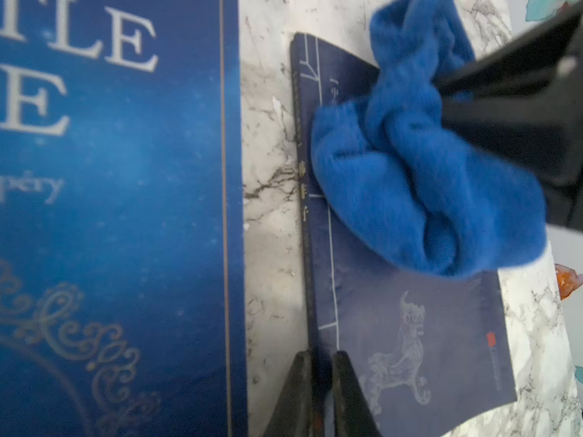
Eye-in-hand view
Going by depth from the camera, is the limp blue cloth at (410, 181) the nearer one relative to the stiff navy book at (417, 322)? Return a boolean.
true
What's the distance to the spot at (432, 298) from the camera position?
131 millimeters, roughly.
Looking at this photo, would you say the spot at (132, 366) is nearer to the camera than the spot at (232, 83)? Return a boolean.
true
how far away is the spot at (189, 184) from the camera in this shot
80 millimeters, roughly.
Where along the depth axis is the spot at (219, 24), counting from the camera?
Roughly 89 millimeters from the viewpoint.
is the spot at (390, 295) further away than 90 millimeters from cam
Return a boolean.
true
